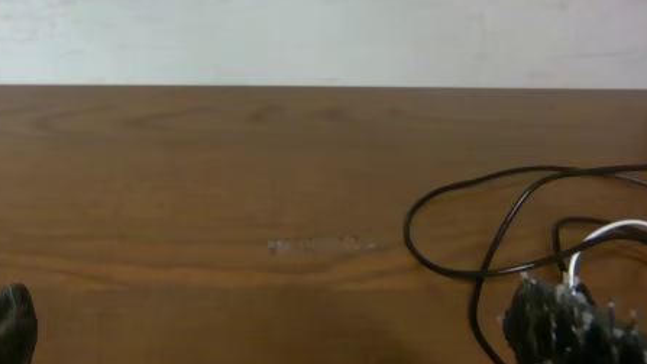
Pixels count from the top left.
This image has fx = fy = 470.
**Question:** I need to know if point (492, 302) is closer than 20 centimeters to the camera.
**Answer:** No

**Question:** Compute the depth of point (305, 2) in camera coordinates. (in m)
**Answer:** 0.560 meters

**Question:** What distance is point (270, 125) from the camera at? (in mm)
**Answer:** 519 millimeters

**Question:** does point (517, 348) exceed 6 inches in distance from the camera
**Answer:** No

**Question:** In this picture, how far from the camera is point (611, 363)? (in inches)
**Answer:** 3.0 inches

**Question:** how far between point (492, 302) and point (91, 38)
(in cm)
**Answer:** 51.7 centimeters

